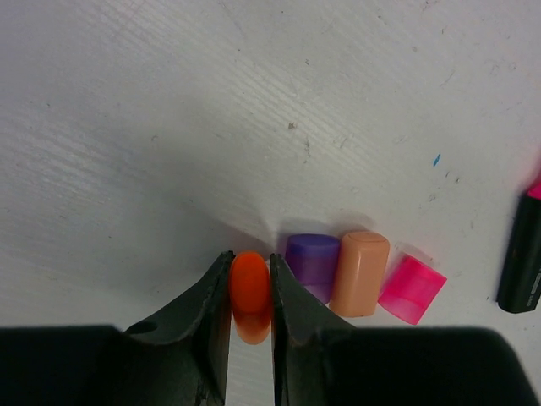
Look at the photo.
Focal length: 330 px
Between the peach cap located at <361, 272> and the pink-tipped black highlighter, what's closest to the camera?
peach cap
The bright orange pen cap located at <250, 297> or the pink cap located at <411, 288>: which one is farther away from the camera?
pink cap
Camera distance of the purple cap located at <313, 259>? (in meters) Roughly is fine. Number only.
0.15
